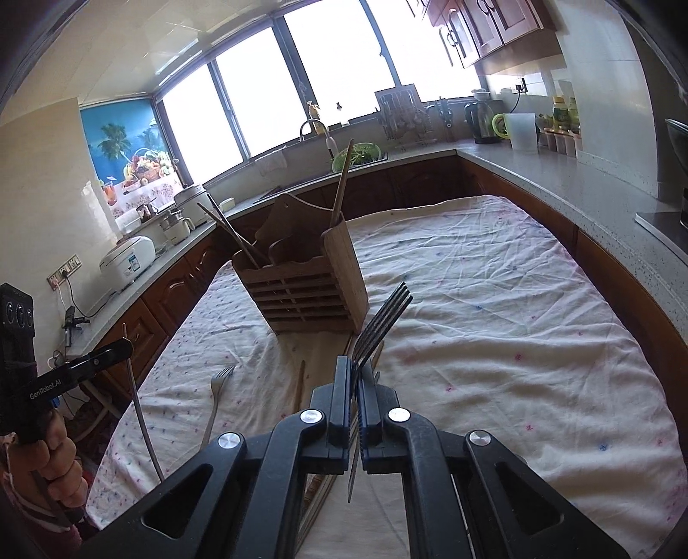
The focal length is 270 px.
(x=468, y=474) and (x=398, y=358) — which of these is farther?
(x=398, y=358)

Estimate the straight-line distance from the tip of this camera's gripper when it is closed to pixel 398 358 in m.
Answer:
0.171

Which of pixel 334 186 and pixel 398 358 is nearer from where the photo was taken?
pixel 398 358

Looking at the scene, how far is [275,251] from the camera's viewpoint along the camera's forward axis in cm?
30.8

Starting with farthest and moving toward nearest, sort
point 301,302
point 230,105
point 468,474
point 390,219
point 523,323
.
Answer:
point 230,105, point 390,219, point 301,302, point 523,323, point 468,474

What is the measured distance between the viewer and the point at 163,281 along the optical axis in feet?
3.442

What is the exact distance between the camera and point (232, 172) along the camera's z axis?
1.827 m

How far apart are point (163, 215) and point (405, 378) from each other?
2079 mm

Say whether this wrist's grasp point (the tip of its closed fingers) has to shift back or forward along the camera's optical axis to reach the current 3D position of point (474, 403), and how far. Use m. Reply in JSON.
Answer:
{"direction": "forward", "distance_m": 0.081}

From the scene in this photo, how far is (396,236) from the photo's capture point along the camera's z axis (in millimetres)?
540

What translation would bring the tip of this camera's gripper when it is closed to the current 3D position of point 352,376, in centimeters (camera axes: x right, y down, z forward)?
(0.0, -0.2, -1.9)

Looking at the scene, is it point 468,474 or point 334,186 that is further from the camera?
point 334,186

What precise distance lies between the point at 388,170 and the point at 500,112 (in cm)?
108.2

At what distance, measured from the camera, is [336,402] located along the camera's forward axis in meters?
0.089

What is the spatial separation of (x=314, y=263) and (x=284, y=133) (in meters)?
1.985

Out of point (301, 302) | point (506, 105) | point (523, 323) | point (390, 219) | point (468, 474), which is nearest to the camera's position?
point (468, 474)

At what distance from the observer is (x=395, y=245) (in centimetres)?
50.9

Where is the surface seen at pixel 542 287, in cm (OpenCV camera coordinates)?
(25.8, -1.0, 28.7)

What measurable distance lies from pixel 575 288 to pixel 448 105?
152.7 cm

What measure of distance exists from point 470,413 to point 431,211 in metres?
0.475

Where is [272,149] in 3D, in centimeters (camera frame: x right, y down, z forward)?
(-60.9, -115.1, 181.3)

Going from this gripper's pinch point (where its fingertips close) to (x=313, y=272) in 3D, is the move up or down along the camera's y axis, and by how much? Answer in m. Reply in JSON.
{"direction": "up", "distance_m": 0.062}

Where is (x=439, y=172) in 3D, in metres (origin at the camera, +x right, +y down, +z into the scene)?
(0.439, -0.600, 1.148)

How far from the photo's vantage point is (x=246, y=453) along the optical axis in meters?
0.065

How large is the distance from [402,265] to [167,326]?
1141mm

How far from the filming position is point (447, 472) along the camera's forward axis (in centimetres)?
5.3

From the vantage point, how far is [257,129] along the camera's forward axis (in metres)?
1.759
